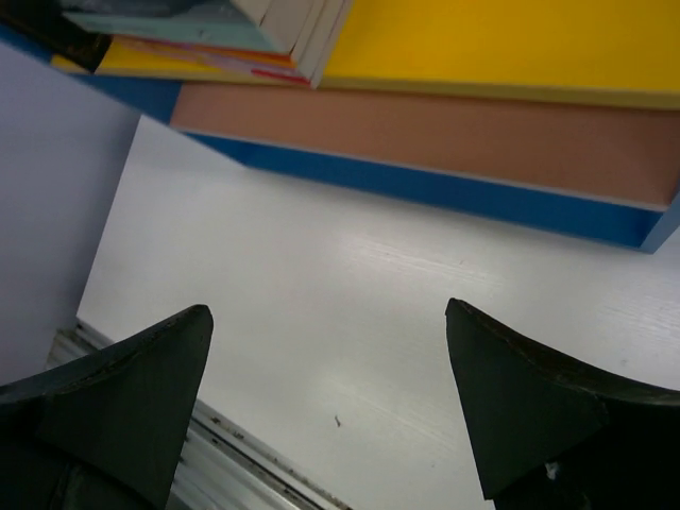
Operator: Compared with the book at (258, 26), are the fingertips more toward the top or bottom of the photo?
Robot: bottom
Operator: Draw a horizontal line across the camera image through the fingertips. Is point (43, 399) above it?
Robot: no
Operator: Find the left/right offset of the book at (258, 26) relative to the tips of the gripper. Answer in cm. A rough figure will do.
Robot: 3 cm left
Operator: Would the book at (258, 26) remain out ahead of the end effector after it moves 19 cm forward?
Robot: no
